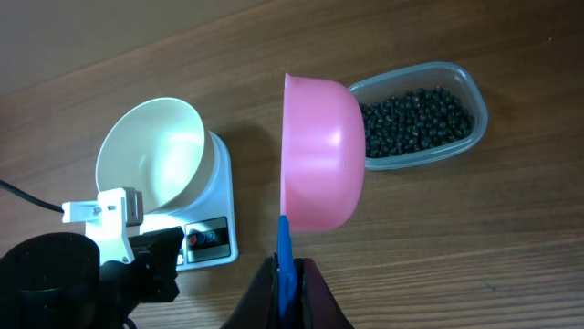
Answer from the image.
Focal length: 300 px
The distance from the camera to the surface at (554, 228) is thirty-three centimetres.
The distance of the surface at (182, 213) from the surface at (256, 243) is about twelve centimetres.
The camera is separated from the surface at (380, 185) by thirty-nine centimetres.
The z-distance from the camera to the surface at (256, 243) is forty-one centimetres.
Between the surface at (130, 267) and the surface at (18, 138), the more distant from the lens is the surface at (18, 138).
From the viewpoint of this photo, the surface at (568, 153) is thirty-five centimetres away.
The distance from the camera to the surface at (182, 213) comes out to forty-three centimetres.
